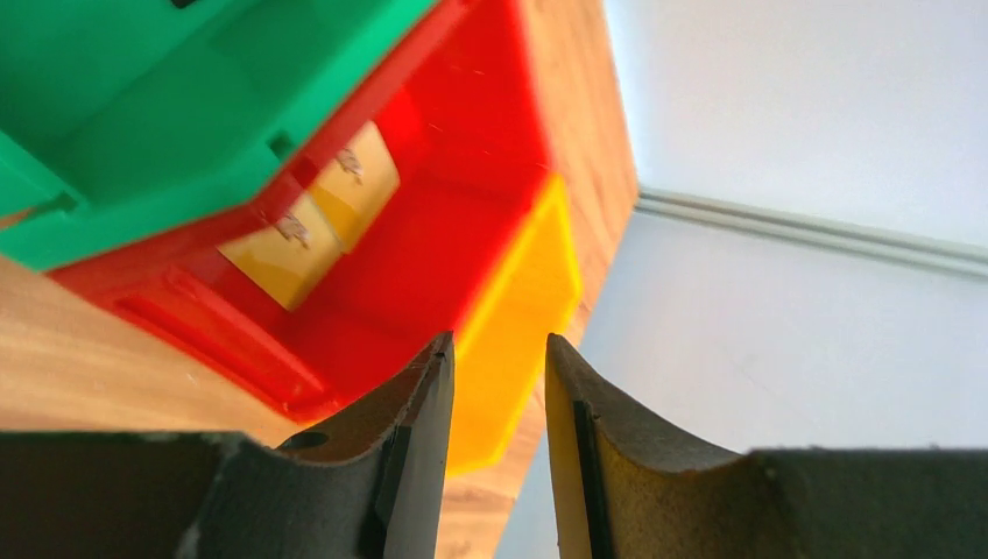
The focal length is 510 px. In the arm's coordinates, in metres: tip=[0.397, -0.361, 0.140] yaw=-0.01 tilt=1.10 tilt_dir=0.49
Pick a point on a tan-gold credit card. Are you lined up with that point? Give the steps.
Tan-gold credit card: pixel (286, 255)
Spot straight below the gripper: (231, 254)
Error right in the picture ≈ 0.026 m
Error up in the picture ≈ -0.010 m
Picture right, in the arm's axes = (cos(yaw), sin(yaw)) = (cos(-0.01), sin(-0.01)) = (1.000, -0.010)
Picture up, in the arm's axes = (-sin(yaw), cos(yaw)) = (0.010, 1.000)
Move = error right * picture right + error up * picture up = 0.026 * (1.000, -0.010) + (-0.010) * (0.010, 1.000) = (0.026, -0.010) m
New position = tip + move = (0.397, -0.361) + (0.026, -0.010) = (0.423, -0.371) m
Distance to move = sqrt(0.026^2 + (-0.010)^2) = 0.028 m
Lined up (within 0.02 m)? 0.028 >= 0.02, so no
